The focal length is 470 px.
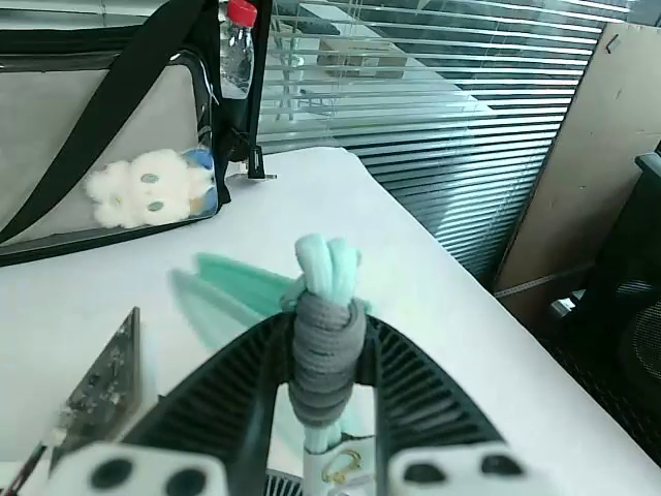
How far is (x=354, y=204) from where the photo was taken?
64.9 centimetres

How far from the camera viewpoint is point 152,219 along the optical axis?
45.6 centimetres

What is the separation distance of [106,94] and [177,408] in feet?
1.223

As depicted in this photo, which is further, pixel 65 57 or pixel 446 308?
pixel 446 308

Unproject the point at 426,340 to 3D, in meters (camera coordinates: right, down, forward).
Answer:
(0.107, 0.105, 0.502)

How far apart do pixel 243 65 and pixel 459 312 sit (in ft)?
1.179

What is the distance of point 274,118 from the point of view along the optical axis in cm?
66.0

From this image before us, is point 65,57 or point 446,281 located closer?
point 65,57

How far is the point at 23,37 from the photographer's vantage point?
35.8 centimetres

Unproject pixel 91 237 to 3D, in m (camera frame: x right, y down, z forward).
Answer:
(-0.234, -0.005, 0.470)

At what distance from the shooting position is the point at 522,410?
45.7 cm

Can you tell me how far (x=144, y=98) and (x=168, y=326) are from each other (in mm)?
207

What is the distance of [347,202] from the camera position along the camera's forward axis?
650 millimetres

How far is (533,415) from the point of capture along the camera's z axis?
0.455m

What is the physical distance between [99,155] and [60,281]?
0.132 meters

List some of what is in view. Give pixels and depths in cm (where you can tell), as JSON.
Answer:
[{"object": "plush toy", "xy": [146, 186], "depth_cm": 43.6}, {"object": "pouch", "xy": [232, 284]}]

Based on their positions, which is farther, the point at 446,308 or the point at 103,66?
the point at 446,308

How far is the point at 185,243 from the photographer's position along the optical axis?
1.715ft
